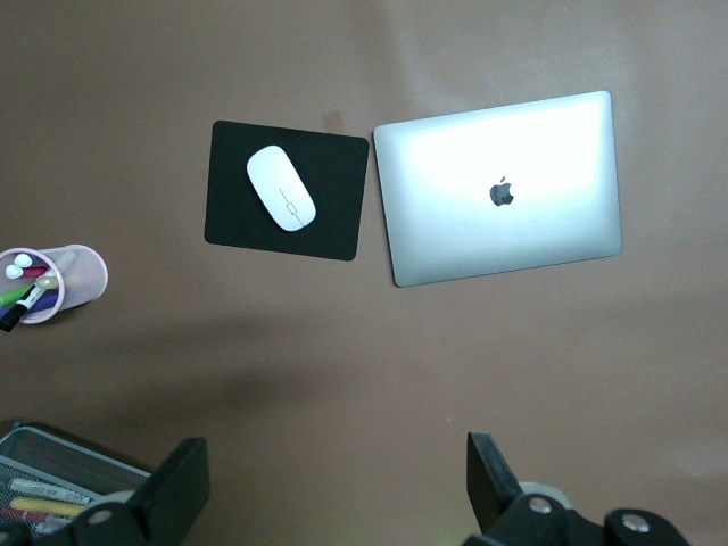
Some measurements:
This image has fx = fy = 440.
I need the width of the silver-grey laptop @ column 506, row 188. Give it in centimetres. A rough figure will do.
I'd estimate 21 cm.

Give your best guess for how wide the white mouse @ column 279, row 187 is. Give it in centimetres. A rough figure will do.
Close to 6 cm.

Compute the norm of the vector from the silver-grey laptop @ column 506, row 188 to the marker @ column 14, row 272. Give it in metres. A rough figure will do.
Just about 0.59 m.

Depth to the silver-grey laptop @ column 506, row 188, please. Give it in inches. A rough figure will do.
23 in or so.

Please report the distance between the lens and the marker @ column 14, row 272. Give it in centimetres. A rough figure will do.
Looks like 48 cm.

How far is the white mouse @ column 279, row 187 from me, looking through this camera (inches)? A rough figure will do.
I'd estimate 22 in.

